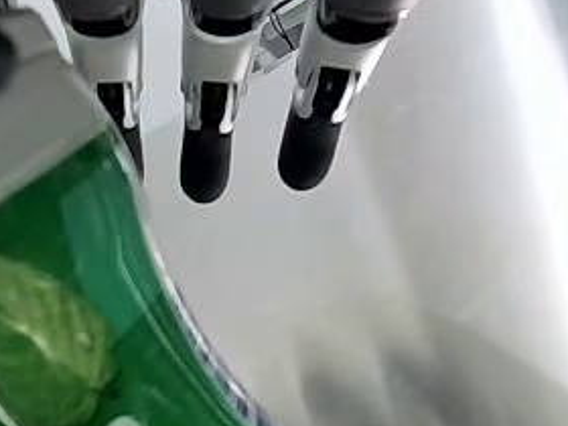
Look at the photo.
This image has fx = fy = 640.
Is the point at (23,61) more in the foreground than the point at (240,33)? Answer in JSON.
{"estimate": true}

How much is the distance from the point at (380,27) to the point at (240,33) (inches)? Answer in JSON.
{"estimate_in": 1.2}

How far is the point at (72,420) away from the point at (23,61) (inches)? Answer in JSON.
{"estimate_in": 2.5}

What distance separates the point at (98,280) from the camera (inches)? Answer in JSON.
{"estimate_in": 4.3}

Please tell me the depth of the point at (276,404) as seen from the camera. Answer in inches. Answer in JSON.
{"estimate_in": 8.3}

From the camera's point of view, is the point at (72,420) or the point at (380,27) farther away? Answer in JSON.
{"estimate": "point at (380,27)"}

